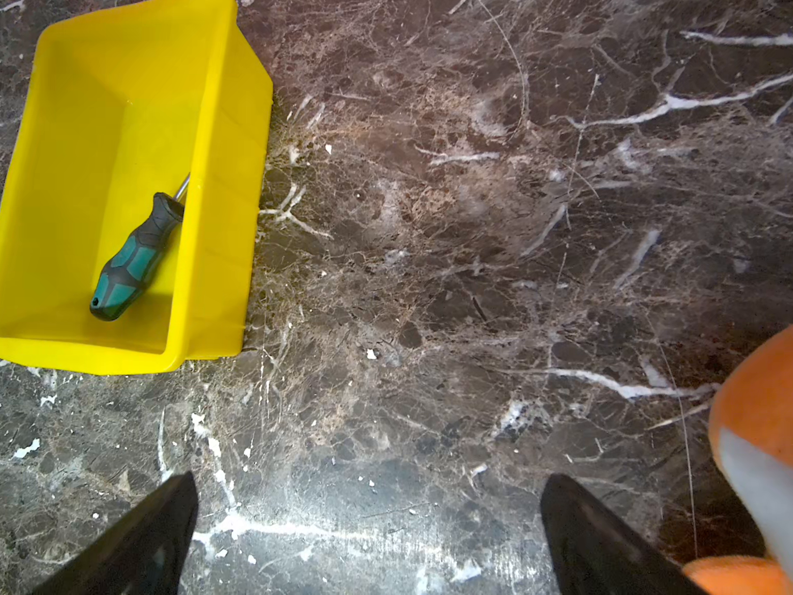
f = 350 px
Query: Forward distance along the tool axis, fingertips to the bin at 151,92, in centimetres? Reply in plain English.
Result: Measured along the approach axis, the fingertips are short of the bin at 151,92 by 29.0 cm.
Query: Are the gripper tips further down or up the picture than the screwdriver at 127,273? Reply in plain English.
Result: The gripper tips are further down in the picture.
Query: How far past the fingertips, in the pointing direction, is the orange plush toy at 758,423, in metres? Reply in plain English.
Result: The axial distance from the jaws to the orange plush toy at 758,423 is 0.042 m.
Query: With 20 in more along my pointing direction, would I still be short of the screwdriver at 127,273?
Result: no
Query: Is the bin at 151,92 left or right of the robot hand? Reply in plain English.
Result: The side of the gripper that the bin at 151,92 is on is the left.
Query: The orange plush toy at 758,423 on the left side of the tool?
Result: no
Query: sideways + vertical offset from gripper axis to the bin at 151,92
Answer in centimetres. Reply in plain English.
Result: To center the bin at 151,92 on the tool axis, the gripper moves 18.7 cm to the left and 9.6 cm up.
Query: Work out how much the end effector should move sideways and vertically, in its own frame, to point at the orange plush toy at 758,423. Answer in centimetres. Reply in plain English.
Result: To center the orange plush toy at 758,423 on the tool axis, the gripper moves 16.4 cm to the right and 2.3 cm down.
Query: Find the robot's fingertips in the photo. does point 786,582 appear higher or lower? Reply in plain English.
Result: Point 786,582 is lower in the photo.
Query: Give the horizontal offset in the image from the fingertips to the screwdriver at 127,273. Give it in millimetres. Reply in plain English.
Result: The TCP must translate sideways to align with the screwdriver at 127,273, by 177 mm to the left.
